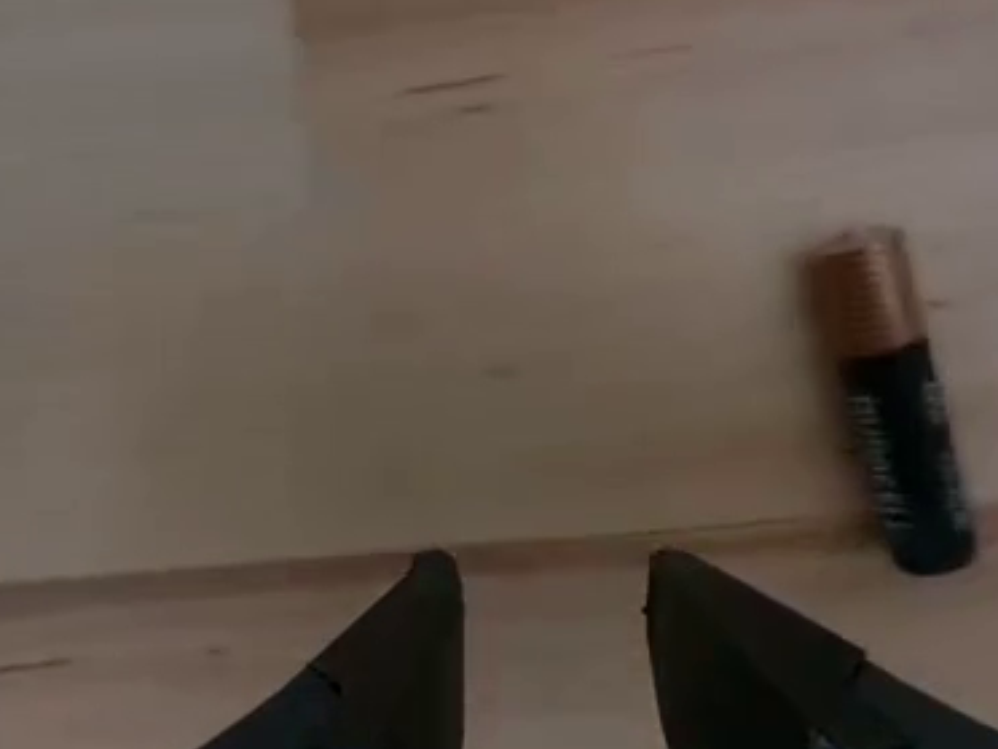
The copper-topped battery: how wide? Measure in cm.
1.2 centimetres.
